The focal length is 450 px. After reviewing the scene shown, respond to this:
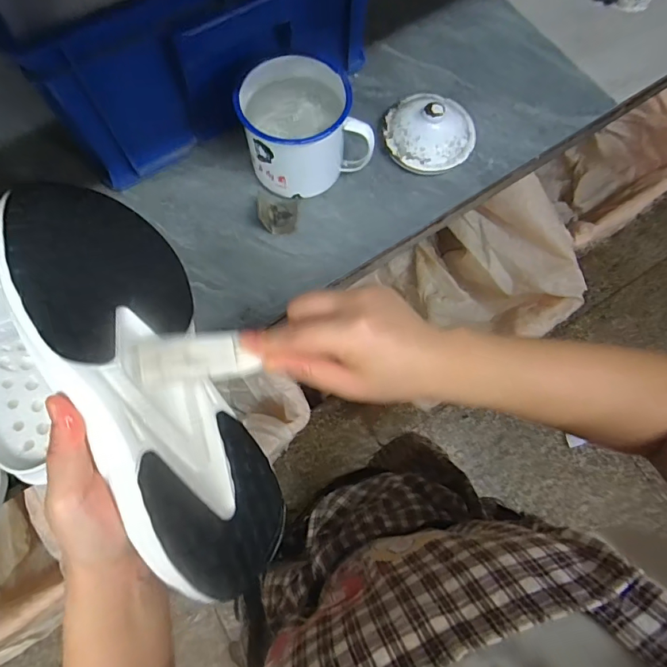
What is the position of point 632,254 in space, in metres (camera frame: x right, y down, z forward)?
(1.038, -0.275, 1.566)

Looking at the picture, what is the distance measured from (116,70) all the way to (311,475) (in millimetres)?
1118

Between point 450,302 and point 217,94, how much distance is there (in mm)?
739

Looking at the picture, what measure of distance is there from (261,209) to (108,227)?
192mm

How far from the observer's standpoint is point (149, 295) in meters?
0.29

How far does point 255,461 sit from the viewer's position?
0.29 meters

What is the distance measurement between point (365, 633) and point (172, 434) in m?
0.15

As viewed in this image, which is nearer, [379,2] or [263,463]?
[263,463]

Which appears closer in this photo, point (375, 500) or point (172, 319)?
point (172, 319)

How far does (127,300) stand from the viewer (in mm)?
278

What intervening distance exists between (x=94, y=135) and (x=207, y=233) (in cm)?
13.2

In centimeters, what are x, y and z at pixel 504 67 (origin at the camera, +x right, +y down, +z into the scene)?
(21.2, -33.0, 55.9)

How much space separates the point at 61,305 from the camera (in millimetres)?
247

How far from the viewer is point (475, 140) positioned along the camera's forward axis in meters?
0.51

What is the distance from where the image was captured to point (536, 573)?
214 millimetres

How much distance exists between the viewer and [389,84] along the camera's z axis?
550 millimetres

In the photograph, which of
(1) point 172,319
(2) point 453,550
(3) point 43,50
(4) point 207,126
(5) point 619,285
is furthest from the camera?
(5) point 619,285

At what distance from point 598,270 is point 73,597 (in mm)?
1724

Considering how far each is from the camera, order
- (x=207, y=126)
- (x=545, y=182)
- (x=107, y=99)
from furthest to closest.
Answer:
(x=545, y=182) > (x=207, y=126) > (x=107, y=99)

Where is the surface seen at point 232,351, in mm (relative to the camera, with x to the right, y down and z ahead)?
(-63, 11, 283)

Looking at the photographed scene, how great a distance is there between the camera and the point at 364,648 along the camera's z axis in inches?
8.21

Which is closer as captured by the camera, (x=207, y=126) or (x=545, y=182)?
(x=207, y=126)

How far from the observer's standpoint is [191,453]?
27.0cm
